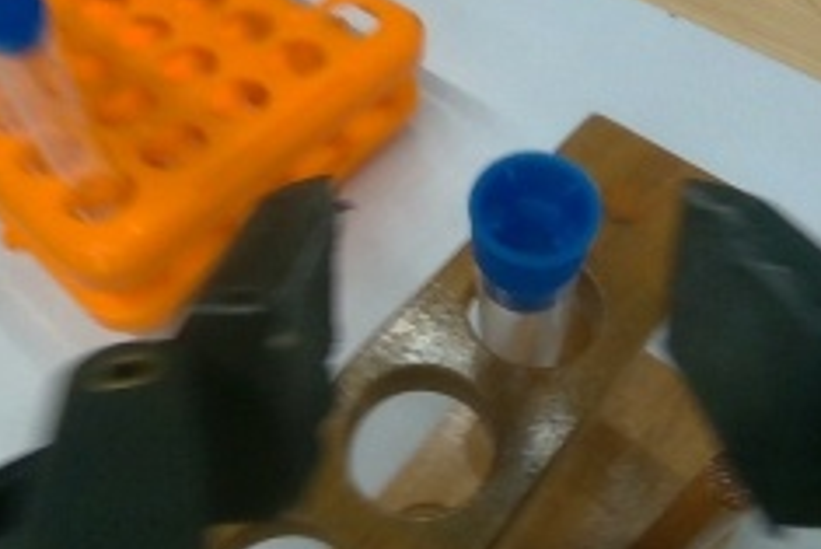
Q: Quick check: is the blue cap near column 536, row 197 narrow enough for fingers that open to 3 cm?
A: Yep.
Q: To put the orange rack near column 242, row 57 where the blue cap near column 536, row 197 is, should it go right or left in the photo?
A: Right.
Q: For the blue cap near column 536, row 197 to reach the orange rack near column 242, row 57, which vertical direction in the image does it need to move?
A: Up.
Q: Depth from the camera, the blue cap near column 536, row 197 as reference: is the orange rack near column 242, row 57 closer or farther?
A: Farther.
